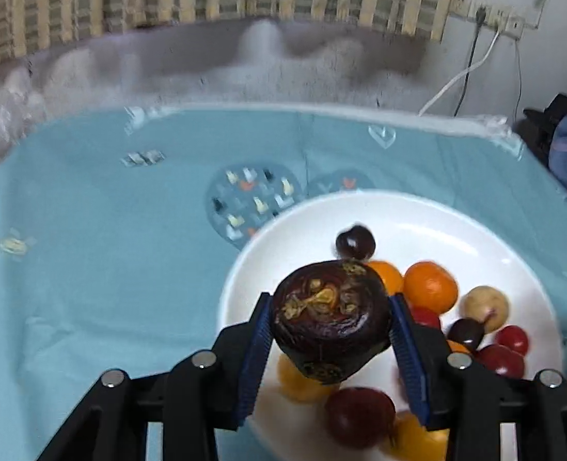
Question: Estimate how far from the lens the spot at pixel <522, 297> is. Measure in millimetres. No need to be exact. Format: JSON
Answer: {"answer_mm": 209}

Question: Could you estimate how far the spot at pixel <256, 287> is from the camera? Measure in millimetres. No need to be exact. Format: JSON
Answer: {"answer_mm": 216}

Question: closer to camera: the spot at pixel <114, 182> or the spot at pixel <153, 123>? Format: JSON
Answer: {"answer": "spot at pixel <114, 182>"}

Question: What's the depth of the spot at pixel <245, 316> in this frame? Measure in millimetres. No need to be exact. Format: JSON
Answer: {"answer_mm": 199}

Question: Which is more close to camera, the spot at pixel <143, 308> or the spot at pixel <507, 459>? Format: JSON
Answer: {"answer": "spot at pixel <507, 459>"}

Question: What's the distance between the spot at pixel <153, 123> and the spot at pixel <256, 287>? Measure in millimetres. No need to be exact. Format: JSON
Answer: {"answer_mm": 320}

